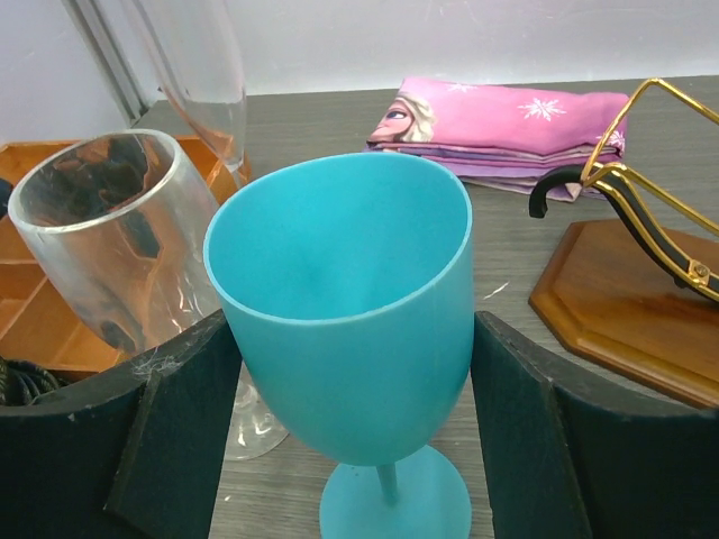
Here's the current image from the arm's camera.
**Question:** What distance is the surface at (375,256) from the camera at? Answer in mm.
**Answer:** approx. 162 millimetres

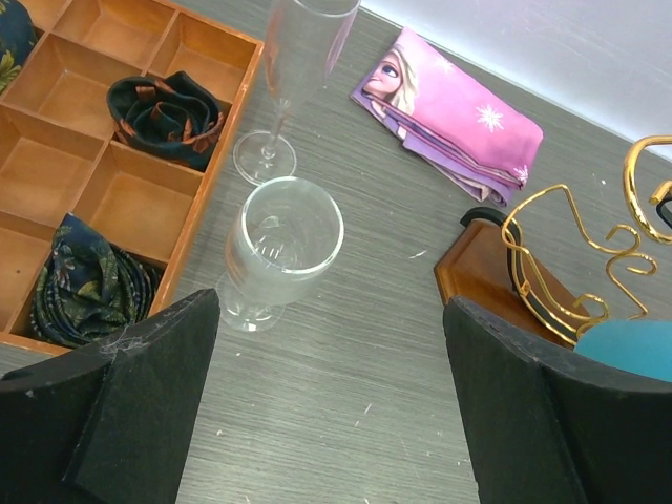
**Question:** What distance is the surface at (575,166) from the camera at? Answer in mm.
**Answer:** approx. 599 millimetres

